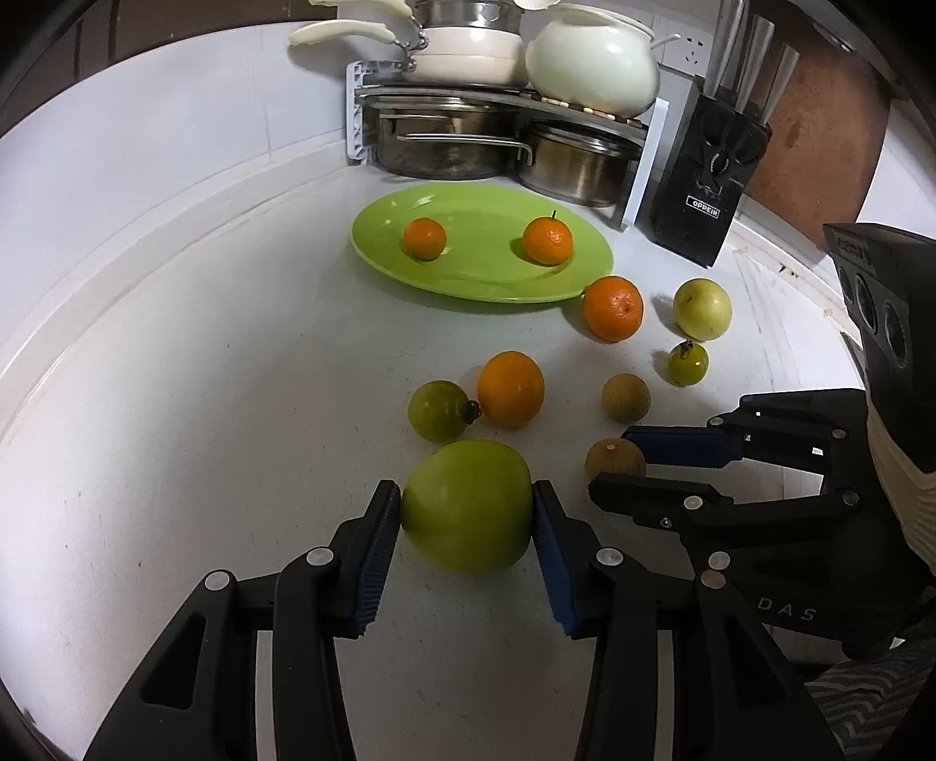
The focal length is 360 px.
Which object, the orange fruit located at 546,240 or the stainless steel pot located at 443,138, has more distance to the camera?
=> The stainless steel pot is farther.
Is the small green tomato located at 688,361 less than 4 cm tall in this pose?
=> Yes
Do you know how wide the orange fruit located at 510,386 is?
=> Looks like 3.2 cm.
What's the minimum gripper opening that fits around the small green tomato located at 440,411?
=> I'd put it at 2.8 cm.
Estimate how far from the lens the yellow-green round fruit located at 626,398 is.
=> It's about 17.3 cm away.
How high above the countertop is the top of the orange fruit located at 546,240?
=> Its top is 4.0 cm up.
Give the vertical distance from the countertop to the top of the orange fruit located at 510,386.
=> Its top is 2.8 cm up.
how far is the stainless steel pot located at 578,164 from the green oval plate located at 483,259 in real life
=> That's roughly 22.5 cm.
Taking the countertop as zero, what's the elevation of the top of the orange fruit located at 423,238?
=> Its top is 3.2 cm up.
